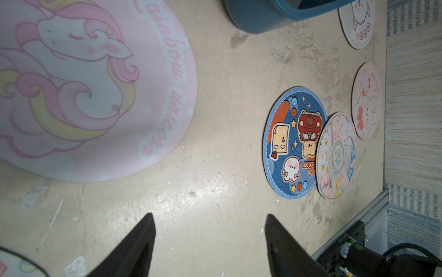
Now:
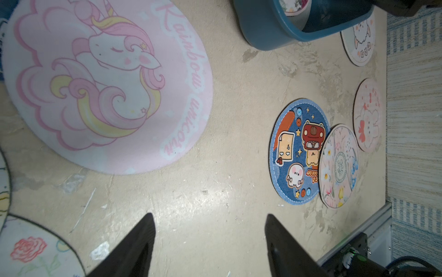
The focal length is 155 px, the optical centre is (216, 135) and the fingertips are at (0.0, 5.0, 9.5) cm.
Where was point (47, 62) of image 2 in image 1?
out of view
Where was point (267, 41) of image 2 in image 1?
[257, 23]
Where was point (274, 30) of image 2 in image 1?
[265, 9]
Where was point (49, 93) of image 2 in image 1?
out of view
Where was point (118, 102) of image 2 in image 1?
[83, 100]
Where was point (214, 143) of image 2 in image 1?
[201, 140]
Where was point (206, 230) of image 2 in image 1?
[195, 233]
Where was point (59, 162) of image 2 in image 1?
[14, 173]
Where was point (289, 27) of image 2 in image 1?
[282, 5]
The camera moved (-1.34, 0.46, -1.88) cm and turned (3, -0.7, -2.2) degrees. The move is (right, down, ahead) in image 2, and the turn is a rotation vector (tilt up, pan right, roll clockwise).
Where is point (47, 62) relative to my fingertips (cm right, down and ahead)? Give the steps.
Same point in image 1: out of view, so can't triangulate
Depth ≈ 12.5 cm
Right of the camera ≈ -13.7 cm
Down from the camera ≈ -5.5 cm
Offset = (right, down, depth) − fingertips = (-13.7, -5.5, 12.5) − (0.0, 5.0, 9.5) = (-13.7, -10.5, 3.0) cm
Would closing now pinch that exact spot? no
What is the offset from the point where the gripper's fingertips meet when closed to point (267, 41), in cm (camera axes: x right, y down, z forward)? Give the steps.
Same point in image 1: (257, 23)
Lens distortion: small
Corrected for the turn = (257, 23) rotated by (-3, 0.7, 2.2) degrees = (262, 36)
Parallax in x = 262 − 267 = -5 px, too small to triangulate
Depth ≈ 19.1 cm
Right of the camera ≈ 6.3 cm
Down from the camera ≈ -10.8 cm
Offset = (right, down, depth) − fingertips = (6.3, -10.8, 19.1) − (0.0, 5.0, 9.5) = (6.3, -15.8, 9.6) cm
Would closing now pinch that exact spot? no
